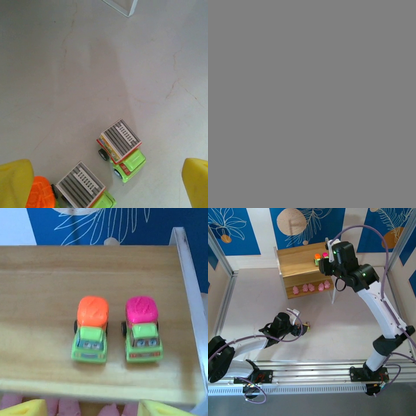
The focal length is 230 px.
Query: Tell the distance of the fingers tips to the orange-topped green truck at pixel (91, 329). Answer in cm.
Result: Estimated at 9.1cm.
